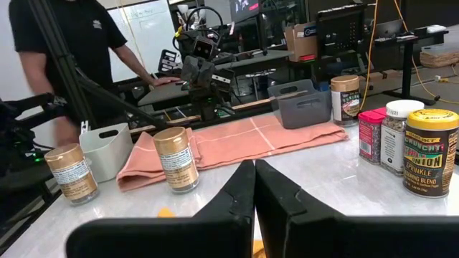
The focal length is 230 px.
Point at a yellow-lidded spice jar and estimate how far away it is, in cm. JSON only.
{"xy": [431, 135], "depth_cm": 27.4}
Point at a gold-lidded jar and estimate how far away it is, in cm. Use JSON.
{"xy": [171, 138], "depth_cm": 38.9}
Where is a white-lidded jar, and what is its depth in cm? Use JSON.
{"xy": [399, 107], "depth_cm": 33.1}
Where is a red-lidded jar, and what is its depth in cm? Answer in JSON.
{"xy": [371, 117], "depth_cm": 37.6}
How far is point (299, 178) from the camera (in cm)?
40.5
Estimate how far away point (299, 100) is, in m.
0.57
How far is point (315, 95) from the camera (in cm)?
57.0
